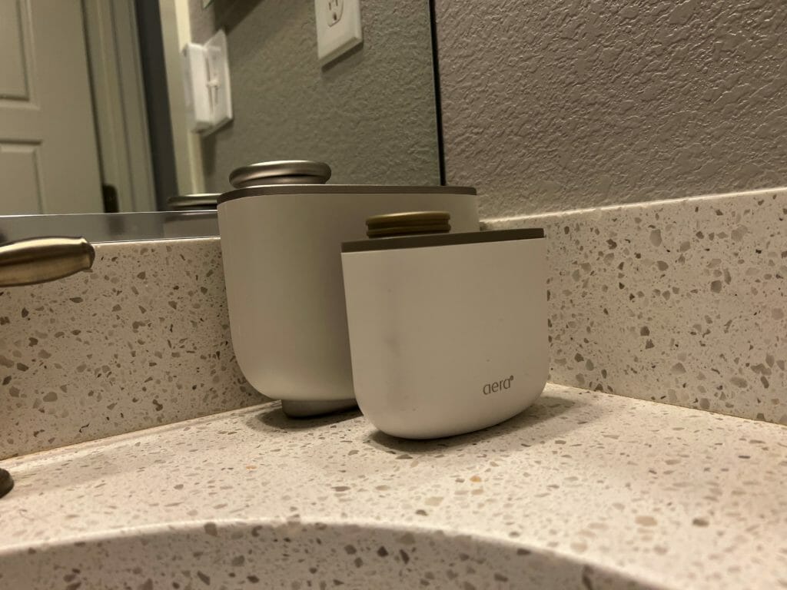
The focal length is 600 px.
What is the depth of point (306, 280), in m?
0.42
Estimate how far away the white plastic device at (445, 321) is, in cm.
35.2
